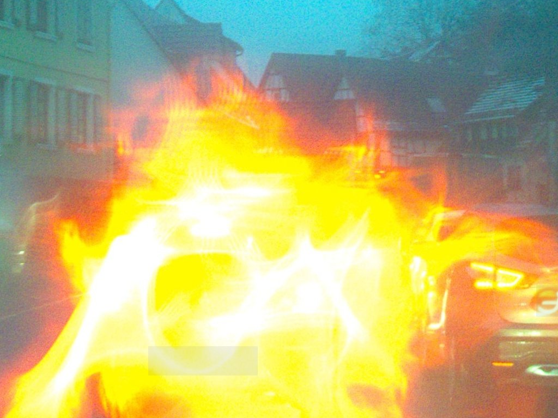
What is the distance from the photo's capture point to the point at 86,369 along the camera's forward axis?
11767mm

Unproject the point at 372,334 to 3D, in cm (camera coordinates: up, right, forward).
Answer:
(-89, 67, 1331)

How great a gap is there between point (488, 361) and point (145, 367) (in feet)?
8.85

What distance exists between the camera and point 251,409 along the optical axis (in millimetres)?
11706

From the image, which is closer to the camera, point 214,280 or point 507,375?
point 214,280

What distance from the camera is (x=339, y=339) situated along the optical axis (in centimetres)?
1179

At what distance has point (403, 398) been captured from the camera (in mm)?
13398

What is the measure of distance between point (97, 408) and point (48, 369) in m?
0.40

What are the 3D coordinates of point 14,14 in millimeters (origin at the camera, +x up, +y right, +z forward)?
(4625, -6315, 44489)

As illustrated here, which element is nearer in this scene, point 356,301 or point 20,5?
point 356,301

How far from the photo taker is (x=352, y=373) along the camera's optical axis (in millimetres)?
11753

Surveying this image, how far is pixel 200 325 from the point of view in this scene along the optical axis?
1183 centimetres

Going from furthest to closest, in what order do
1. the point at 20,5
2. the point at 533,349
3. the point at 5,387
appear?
1. the point at 20,5
2. the point at 533,349
3. the point at 5,387

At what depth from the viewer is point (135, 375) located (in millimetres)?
11796

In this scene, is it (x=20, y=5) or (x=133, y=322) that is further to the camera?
(x=20, y=5)

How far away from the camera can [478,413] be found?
13.3 meters

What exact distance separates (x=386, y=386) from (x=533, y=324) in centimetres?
112

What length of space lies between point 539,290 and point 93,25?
3699 cm

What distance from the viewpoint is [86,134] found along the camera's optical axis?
160ft

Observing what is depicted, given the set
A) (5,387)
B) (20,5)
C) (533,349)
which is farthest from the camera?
(20,5)

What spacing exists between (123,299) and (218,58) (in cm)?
5927

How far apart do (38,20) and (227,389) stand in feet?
115

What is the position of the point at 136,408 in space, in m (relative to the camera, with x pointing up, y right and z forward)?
(-1.26, -0.91, 11.83)
